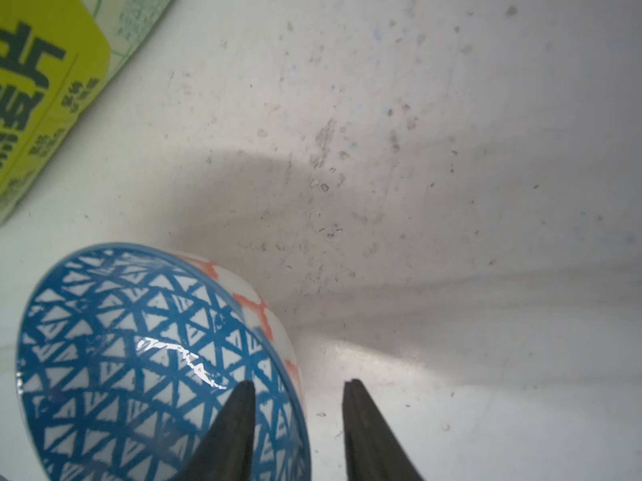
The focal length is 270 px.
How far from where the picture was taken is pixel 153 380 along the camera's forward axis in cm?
12.7

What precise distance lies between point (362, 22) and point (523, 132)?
7.3cm

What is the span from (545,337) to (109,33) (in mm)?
210

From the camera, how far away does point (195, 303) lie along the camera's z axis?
0.122m

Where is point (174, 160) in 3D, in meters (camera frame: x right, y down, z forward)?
(-0.073, -0.037, 0.129)

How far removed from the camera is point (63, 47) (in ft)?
0.310

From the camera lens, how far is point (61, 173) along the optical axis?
0.462ft

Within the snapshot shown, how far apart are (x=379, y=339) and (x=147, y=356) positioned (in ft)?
0.368

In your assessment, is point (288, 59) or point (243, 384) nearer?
point (243, 384)

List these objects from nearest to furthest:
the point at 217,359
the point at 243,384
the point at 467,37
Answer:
the point at 243,384, the point at 467,37, the point at 217,359

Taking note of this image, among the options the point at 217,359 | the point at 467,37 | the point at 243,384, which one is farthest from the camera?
the point at 217,359

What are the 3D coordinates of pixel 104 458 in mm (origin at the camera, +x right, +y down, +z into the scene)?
(-96, 90, 112)

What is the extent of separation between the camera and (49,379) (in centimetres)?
10.5

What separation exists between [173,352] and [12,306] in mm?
132

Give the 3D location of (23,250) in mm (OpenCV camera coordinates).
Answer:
(-183, 6, 152)

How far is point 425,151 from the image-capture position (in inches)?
4.39

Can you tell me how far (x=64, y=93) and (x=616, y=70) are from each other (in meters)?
0.209

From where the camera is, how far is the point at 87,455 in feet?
0.356

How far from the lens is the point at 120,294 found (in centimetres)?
11.4

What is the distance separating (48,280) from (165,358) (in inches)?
2.30

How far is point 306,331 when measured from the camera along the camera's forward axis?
0.130 meters

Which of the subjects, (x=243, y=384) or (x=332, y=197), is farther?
(x=332, y=197)
